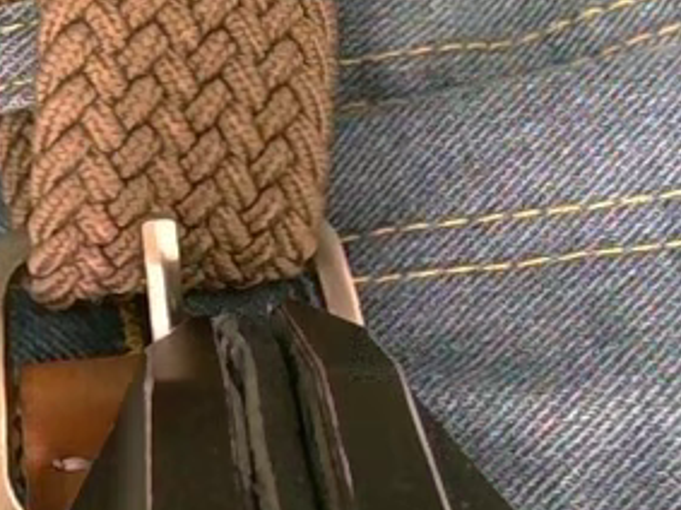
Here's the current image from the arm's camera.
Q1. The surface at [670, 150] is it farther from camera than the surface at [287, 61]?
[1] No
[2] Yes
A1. [2] Yes

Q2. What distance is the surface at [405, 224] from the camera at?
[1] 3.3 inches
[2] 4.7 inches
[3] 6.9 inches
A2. [2] 4.7 inches

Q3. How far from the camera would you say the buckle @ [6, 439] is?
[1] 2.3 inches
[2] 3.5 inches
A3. [2] 3.5 inches

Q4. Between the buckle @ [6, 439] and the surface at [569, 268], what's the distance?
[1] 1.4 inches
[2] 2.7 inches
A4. [2] 2.7 inches

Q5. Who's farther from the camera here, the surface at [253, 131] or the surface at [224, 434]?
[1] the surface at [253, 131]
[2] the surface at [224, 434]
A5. [1] the surface at [253, 131]

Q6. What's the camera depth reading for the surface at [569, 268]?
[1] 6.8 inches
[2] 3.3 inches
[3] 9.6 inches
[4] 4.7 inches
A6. [4] 4.7 inches

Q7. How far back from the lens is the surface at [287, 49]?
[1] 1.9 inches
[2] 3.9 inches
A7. [2] 3.9 inches

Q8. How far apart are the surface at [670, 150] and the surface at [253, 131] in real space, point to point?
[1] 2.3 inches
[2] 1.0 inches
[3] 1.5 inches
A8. [1] 2.3 inches

